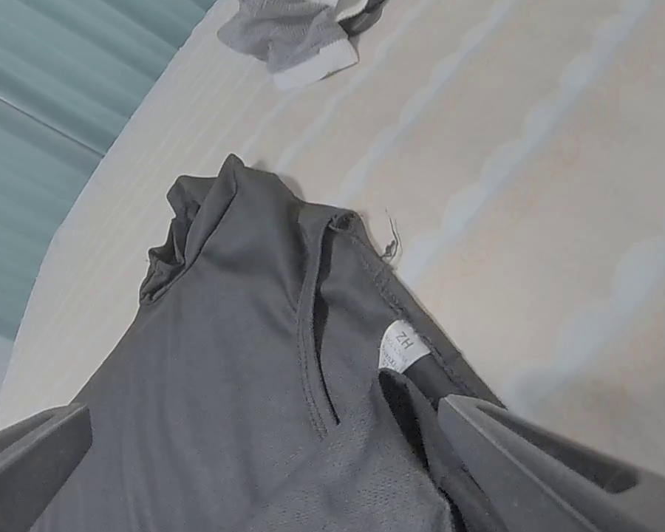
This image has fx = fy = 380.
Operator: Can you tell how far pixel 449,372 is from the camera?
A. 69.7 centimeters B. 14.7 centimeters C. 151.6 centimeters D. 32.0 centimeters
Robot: B
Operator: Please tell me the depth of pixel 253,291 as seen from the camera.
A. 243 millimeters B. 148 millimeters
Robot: A
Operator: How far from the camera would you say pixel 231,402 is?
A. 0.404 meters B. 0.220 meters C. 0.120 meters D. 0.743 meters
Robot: B
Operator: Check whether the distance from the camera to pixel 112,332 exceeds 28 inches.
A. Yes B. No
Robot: B
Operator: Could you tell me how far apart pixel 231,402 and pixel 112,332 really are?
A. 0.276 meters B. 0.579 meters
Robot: A
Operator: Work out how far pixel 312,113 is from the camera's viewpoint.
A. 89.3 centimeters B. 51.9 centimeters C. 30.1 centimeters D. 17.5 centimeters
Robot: C
